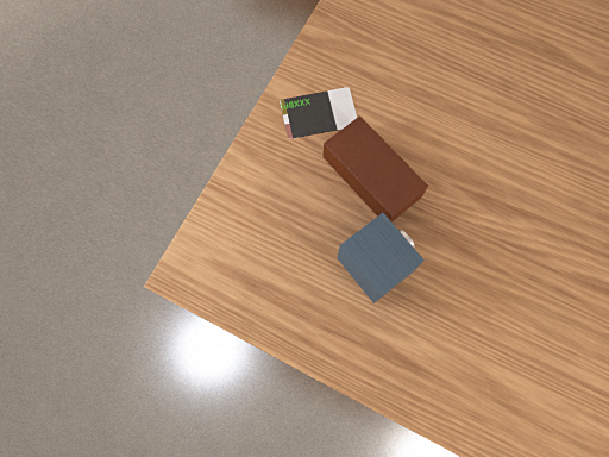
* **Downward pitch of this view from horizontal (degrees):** 73
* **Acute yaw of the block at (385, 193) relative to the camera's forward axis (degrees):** 38
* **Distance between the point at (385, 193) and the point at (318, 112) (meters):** 0.141
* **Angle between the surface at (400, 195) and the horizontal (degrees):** 0
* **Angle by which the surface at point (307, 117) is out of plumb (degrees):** 90
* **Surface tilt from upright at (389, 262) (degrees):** 90
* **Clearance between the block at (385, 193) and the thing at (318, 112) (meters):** 0.006
